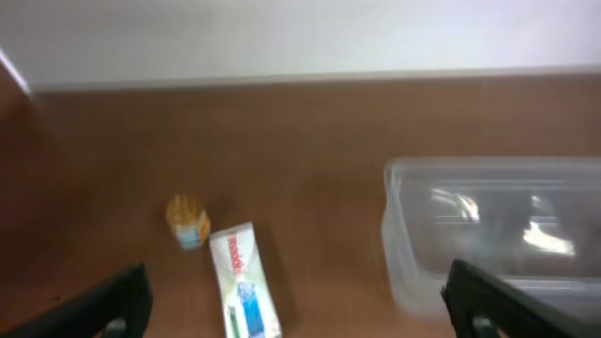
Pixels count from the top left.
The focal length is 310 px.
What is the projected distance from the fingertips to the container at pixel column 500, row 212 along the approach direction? 26.1 centimetres
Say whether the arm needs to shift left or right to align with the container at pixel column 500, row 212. Right
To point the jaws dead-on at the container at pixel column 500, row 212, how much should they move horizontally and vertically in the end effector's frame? Right 25.9 centimetres, then down 15.2 centimetres
